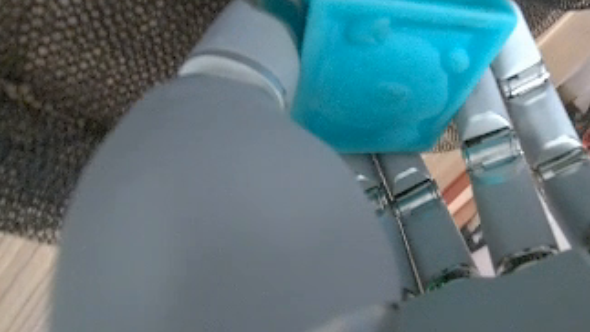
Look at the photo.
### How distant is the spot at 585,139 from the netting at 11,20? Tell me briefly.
Best guess: 56.2cm.

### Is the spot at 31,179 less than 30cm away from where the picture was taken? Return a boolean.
True

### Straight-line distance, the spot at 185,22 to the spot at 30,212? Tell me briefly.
Best guess: 9.2cm.

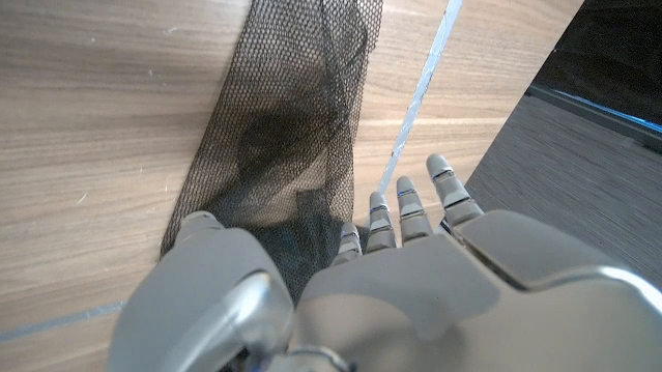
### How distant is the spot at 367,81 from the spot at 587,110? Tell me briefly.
Best guess: 150.9cm.

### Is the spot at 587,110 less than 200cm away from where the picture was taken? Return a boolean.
True

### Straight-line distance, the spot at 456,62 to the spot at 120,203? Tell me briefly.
Best guess: 40.9cm.

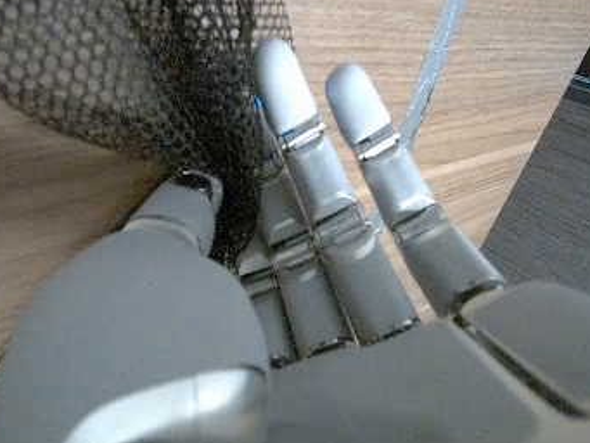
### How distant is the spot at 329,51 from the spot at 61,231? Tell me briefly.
Best guess: 11.7cm.

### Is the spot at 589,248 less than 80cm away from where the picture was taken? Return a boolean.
False

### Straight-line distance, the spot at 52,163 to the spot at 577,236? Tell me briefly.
Best guess: 171.0cm.

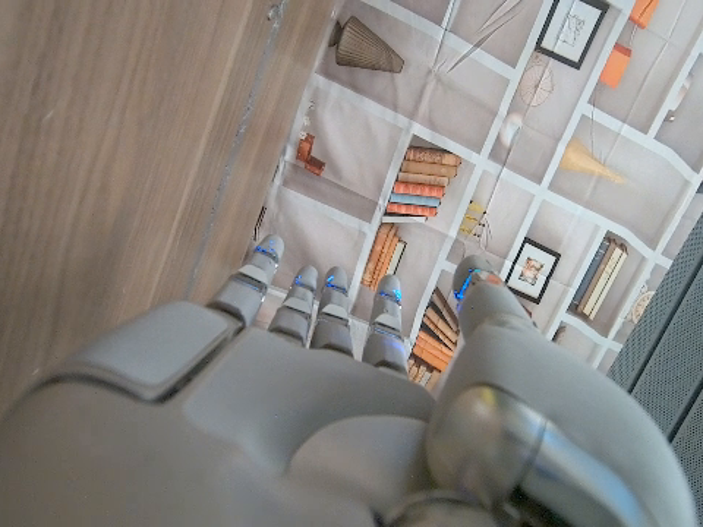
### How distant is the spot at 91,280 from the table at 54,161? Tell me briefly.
Best guess: 7.9cm.

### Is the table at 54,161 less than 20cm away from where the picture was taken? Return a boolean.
True

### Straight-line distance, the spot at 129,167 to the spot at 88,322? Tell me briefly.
Best guess: 9.6cm.

